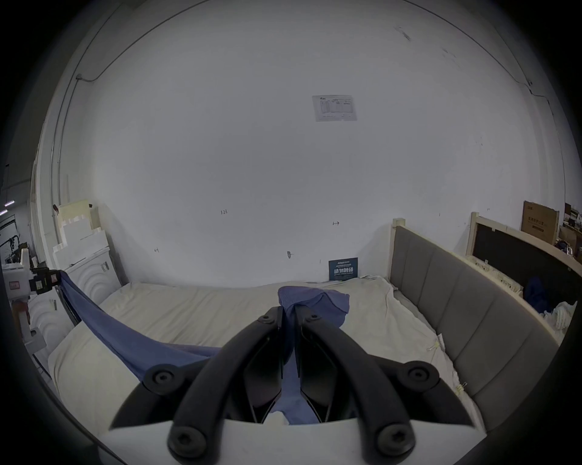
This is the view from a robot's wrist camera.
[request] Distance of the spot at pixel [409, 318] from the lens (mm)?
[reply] 513 mm
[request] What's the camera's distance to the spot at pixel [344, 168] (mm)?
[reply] 823 mm
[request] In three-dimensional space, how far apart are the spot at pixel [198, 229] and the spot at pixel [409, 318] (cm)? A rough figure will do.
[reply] 117 cm
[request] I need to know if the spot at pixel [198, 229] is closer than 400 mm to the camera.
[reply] no
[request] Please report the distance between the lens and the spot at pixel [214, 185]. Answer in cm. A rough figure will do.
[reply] 88 cm
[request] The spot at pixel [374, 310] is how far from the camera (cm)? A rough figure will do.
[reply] 63 cm
